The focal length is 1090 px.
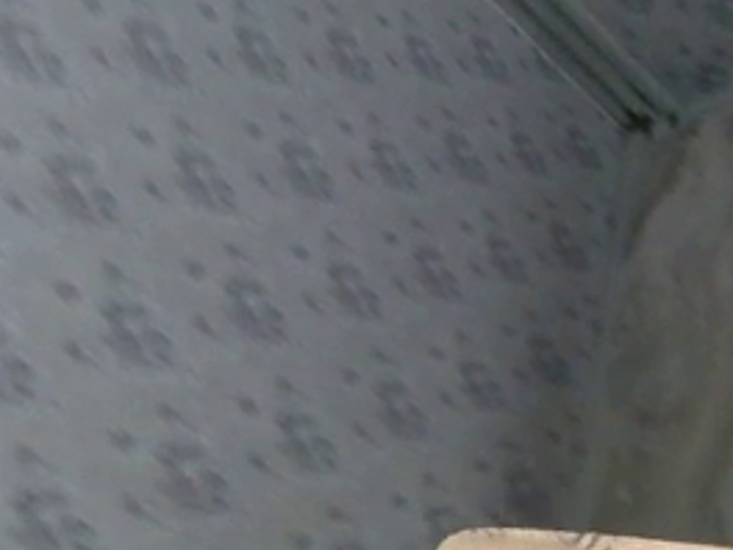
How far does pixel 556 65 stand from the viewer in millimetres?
1003

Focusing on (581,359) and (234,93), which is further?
(581,359)

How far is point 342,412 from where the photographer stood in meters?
0.707

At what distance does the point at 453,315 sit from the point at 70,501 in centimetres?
33.1

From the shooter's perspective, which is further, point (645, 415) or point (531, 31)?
point (531, 31)

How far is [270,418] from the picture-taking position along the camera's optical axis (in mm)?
669

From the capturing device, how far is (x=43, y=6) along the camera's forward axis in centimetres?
64.5

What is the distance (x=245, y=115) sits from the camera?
2.381 ft

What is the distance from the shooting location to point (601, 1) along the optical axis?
38.48 inches

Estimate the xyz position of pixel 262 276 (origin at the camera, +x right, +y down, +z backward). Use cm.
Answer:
(-6.5, 0.0, -69.6)

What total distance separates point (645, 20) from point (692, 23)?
0.042 metres

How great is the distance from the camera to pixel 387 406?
0.735 meters

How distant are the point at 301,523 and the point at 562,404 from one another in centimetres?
28.0

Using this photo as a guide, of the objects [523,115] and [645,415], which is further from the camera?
[523,115]

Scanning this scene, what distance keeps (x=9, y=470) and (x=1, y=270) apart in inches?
4.10

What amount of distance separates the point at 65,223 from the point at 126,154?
6.5 cm

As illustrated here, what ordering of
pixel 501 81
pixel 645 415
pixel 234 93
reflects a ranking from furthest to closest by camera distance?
1. pixel 501 81
2. pixel 645 415
3. pixel 234 93

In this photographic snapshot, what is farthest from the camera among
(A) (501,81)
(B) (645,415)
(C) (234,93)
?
(A) (501,81)

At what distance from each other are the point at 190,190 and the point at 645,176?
45.5cm

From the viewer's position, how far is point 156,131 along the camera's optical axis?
0.674 metres

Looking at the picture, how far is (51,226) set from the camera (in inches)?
23.87

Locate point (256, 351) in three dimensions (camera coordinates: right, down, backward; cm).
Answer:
(-6.7, 4.6, -67.7)

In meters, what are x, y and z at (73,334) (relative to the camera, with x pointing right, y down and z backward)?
(-0.157, 0.032, -0.597)
